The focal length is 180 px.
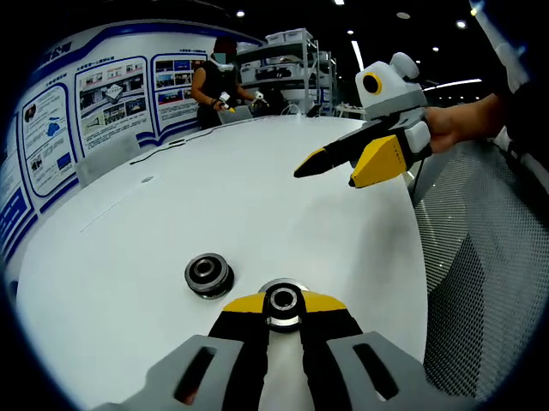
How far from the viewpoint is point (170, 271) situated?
163 mm

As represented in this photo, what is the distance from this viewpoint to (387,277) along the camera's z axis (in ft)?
0.471

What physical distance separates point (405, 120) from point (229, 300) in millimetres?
226

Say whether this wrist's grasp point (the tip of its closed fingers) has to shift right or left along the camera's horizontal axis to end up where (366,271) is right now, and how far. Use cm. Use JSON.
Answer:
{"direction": "right", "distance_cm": 8.0}

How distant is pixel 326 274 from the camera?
6.18 inches

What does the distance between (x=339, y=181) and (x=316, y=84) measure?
2852mm

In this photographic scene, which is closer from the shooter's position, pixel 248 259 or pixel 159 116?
pixel 248 259

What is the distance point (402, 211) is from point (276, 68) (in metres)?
2.590

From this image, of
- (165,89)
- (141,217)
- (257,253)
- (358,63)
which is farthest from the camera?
(358,63)

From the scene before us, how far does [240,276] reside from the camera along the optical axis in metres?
0.160

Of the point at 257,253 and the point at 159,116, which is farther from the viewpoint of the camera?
the point at 159,116

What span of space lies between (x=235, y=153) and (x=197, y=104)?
7.755 feet

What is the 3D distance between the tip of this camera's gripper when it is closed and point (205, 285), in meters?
0.066

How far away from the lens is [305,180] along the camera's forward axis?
0.323m

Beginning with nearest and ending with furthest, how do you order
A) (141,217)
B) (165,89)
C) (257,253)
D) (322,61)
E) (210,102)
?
(257,253), (141,217), (210,102), (165,89), (322,61)

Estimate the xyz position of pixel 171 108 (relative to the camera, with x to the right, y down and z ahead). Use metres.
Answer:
(-1.392, -1.320, 1.777)

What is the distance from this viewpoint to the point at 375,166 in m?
0.103

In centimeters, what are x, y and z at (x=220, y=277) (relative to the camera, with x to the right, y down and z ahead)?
(-5.0, 5.7, 13.8)

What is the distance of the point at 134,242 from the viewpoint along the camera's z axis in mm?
198

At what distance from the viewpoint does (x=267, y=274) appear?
0.530 ft

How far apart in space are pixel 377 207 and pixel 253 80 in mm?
2781

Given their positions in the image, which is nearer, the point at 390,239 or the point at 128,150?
the point at 390,239

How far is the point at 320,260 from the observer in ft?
0.563

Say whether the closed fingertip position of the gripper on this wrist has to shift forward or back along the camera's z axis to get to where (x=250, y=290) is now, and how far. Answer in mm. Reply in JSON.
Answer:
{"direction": "forward", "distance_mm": 31}

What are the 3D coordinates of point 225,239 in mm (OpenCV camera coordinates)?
(-63, 34, 204)

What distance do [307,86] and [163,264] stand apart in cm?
232.2

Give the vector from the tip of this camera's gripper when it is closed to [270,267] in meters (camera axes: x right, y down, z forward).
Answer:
(-0.012, -0.003, 0.053)
